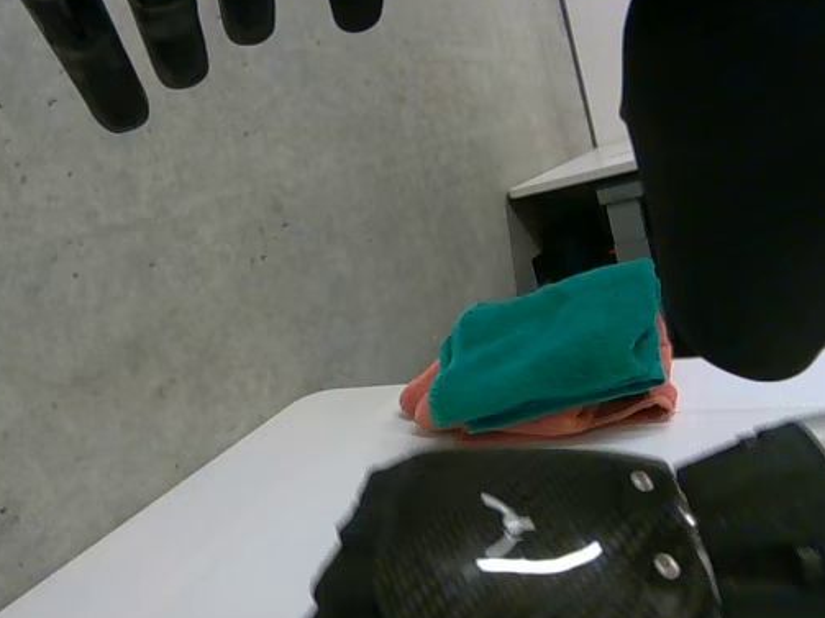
(1) If something struck the orange cloth at (651, 408) on its left as seen in the photo, would the orange cloth at (651, 408) move toward the middle or the edge of the frame?
[a] the middle
[b] the edge
Solution: b
(2) Would the teal cloth at (566, 345) have to move leftward in the picture to reach its centre?
[a] no
[b] yes
Solution: b
